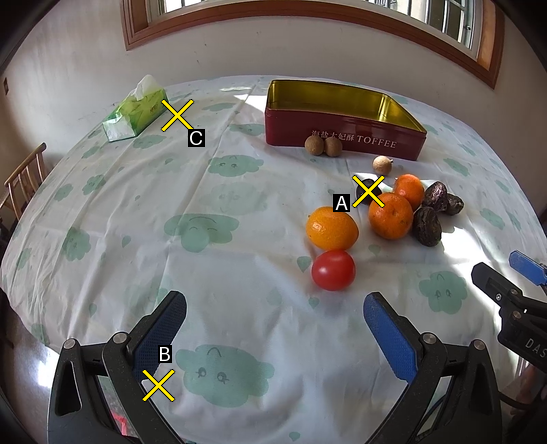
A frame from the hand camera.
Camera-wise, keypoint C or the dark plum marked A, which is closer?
dark plum marked A
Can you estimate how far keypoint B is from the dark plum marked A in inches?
9.5
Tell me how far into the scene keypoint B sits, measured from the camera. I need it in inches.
4.0
